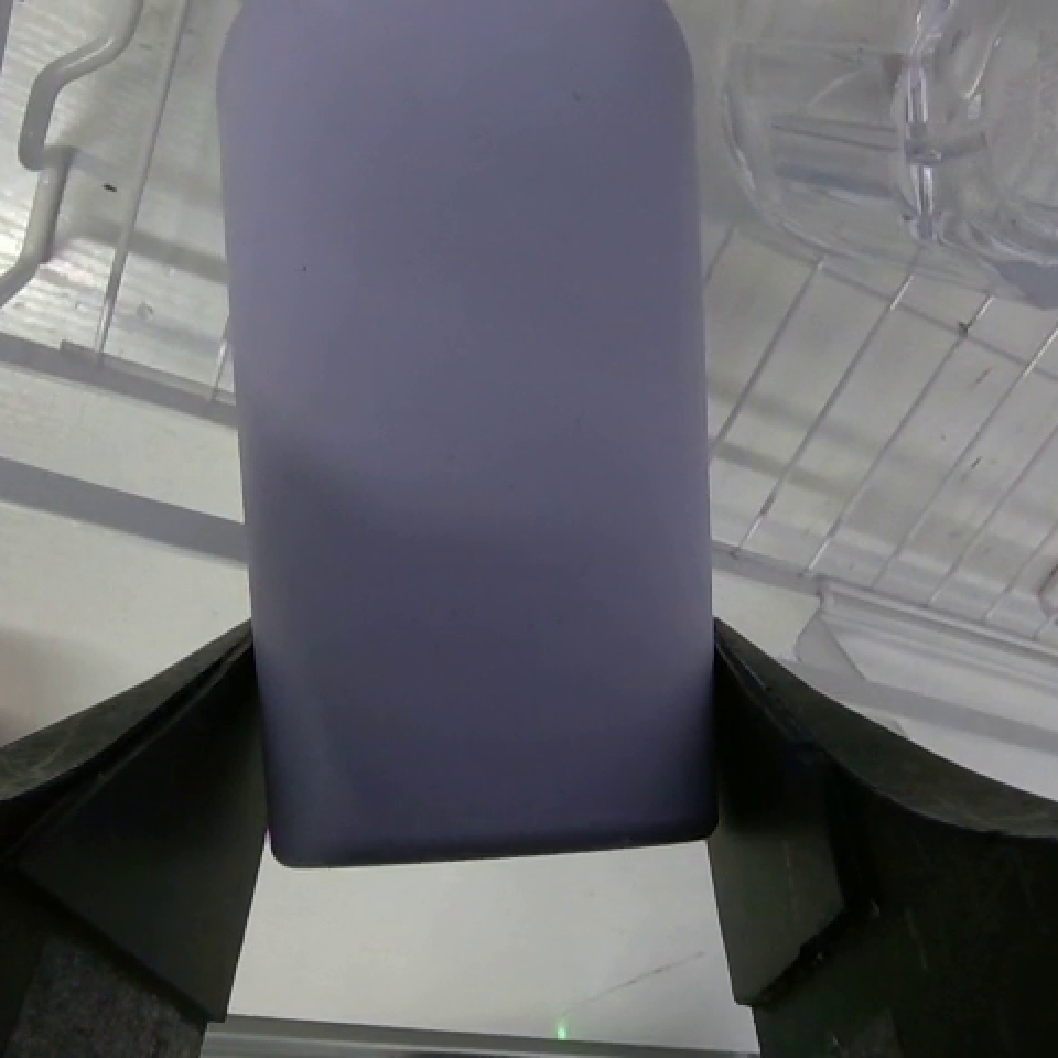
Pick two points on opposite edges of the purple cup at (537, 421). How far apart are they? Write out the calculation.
True size ≈ 5.7 cm
Edge pixels: (242, 436), (704, 413)
Apparent size = √((704 − 242)² + (436 − 413)²) = 463 px
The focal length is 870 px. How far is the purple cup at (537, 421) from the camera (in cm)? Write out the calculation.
Distance from the camera = focal length × true size / apparent size = 870 × 5.7 / 463 = 10.7 cm
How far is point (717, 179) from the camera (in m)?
0.249
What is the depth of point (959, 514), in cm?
33.1
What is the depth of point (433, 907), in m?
0.396
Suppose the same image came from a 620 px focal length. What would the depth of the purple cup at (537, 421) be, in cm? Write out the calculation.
Distance from the camera = focal length × true size / apparent size = 620 × 5.7 / 463 = 7.6 cm
